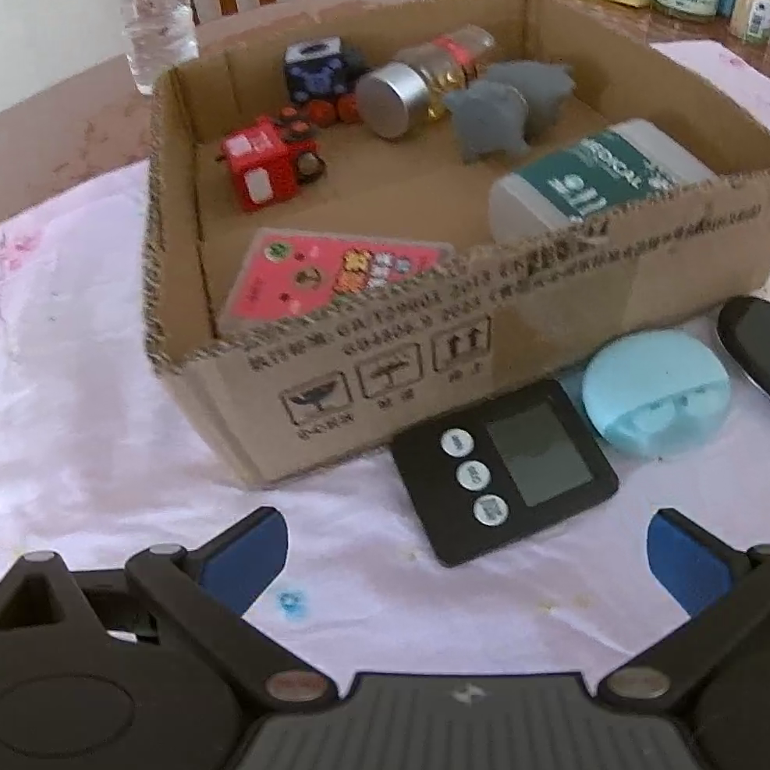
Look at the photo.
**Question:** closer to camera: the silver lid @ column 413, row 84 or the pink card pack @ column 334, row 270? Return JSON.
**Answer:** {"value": "pink card pack"}

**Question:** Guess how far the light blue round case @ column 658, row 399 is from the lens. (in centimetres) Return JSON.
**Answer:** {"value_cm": 20.0}

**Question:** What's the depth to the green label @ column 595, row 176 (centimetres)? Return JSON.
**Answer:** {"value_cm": 21.7}

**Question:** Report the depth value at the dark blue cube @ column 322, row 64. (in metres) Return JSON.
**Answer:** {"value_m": 0.287}

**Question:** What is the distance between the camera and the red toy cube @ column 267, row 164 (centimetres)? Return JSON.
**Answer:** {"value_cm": 25.7}

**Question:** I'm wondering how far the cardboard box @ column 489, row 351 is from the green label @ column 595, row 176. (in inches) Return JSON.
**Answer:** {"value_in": 3.4}

